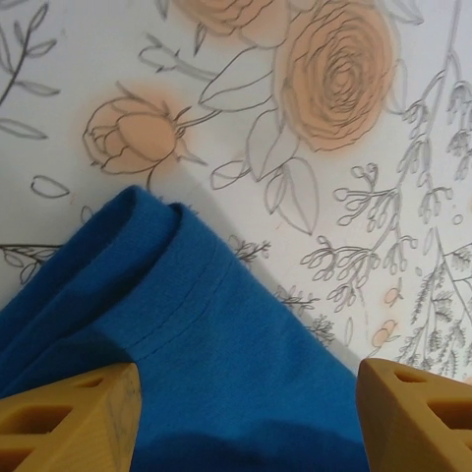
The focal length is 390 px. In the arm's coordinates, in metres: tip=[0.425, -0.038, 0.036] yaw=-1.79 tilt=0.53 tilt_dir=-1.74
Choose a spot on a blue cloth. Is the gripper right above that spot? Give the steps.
Blue cloth: at (243, 392)
Where the gripper would land: (221, 347)
Gap right in the image: about 0.007 m
Gap up in the image: about -0.021 m
Image right, in the arm's axes = (cos(yaw), sin(yaw)) = (cos(-1.79), sin(-1.79)) = (-0.217, -0.976)
Image up, in the arm's axes = (-sin(yaw), cos(yaw)) = (0.976, -0.217)
Move = gap right * image right + gap up * image up = 0.007 * (-0.217, -0.976) + (-0.021) * (0.976, -0.217) = (-0.022, -0.002) m
Target = tip + move = (0.425, -0.038) + (-0.022, -0.002) = (0.403, -0.040) m
Distance to move = sqrt((-0.022)^2 + (-0.002)^2) = 0.022 m
Lined up (within 0.02 m)? 0.022 >= 0.02, so no
